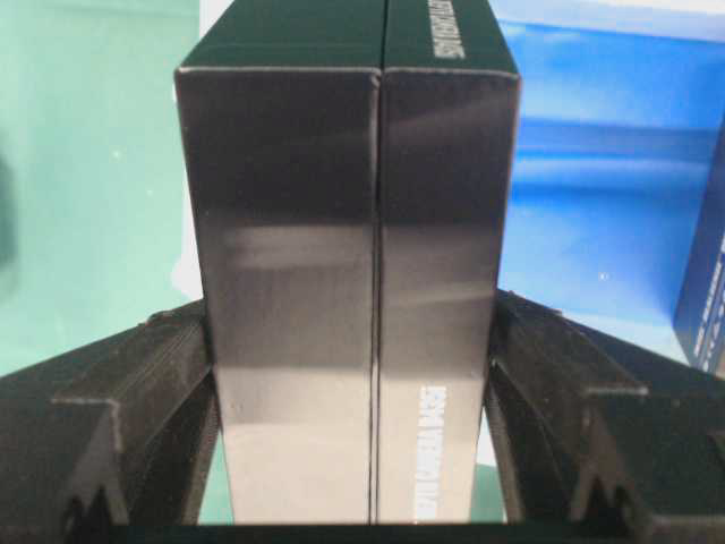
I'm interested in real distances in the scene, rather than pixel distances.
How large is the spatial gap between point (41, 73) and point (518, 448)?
1.393 ft

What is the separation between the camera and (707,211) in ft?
1.21

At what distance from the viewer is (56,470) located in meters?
0.08

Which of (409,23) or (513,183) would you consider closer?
(409,23)

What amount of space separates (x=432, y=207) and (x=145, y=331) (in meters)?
0.05

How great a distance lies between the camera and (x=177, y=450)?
125 millimetres

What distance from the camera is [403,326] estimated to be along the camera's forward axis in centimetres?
12.9

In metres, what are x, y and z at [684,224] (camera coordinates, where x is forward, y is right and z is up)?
(0.381, 0.169, 0.029)

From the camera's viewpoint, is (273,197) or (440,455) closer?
(273,197)

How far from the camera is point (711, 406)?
0.289 feet

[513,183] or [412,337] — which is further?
[513,183]

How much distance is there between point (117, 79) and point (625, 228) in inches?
12.04

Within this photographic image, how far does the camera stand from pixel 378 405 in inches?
5.44

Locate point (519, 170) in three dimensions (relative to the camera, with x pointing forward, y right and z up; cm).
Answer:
(38.8, 8.5, 5.8)

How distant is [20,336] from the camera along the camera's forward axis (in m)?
0.52

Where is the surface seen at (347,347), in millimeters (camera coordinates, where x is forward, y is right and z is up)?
(131, -2, -12)

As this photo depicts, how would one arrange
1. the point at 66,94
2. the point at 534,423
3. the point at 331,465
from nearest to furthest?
the point at 534,423
the point at 331,465
the point at 66,94

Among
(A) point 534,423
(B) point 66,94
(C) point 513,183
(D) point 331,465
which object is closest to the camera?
(A) point 534,423

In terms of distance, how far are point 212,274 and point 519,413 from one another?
0.191ft

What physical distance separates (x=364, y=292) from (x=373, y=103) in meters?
0.03

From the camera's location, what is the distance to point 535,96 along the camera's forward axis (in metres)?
0.38

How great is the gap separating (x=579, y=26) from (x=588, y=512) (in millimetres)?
308

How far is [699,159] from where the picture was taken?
1.217 ft
